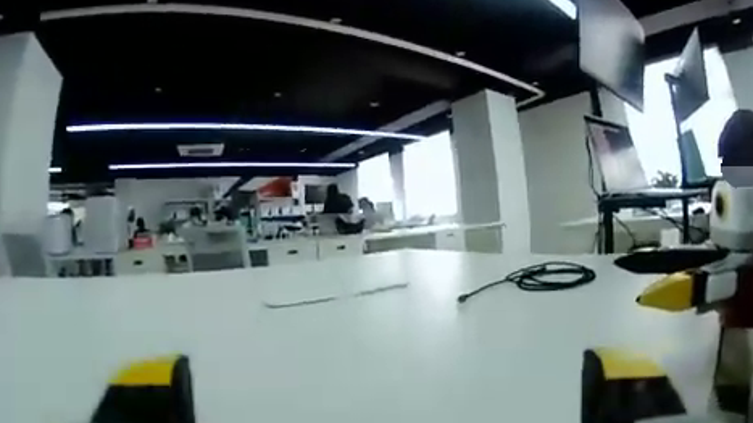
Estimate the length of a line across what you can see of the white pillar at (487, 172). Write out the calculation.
Actual size ≈ 101.3 cm
Opposite edges: (457, 176), (525, 169)
Apparent size = sqrt((525 - 457)^2 + (176 - 169)^2) = 68 px
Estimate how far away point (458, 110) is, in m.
4.96
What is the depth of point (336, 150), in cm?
645.1
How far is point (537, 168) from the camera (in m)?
5.02
